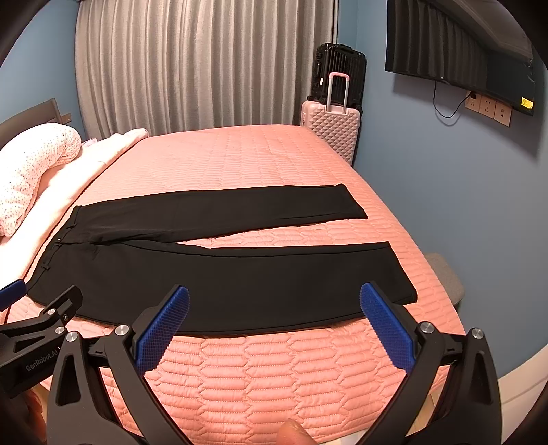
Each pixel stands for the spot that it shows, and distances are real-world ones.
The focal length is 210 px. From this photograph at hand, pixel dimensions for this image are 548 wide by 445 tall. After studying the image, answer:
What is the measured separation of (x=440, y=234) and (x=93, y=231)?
4.582ft

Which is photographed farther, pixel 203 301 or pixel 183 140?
pixel 183 140

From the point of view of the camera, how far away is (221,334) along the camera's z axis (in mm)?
287

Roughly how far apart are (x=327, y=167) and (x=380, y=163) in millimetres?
753

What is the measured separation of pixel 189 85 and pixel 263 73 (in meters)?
0.61

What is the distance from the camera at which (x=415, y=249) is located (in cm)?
45.1

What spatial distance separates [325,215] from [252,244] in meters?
0.21

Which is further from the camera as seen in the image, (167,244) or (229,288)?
(167,244)

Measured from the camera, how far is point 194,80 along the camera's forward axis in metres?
1.33

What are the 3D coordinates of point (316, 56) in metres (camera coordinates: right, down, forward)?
(0.329, -1.264, 1.220)

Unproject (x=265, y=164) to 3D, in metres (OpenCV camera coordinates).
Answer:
(-0.030, -0.220, 0.776)

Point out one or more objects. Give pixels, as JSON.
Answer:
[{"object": "wall TV", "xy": [462, 51]}]

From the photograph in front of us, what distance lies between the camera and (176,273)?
36.6cm

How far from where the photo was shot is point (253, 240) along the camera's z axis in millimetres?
456

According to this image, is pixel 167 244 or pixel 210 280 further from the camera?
pixel 167 244

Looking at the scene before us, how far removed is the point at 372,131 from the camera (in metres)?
1.32

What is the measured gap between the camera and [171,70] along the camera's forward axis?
1274 millimetres

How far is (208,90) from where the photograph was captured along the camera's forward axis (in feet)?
4.61
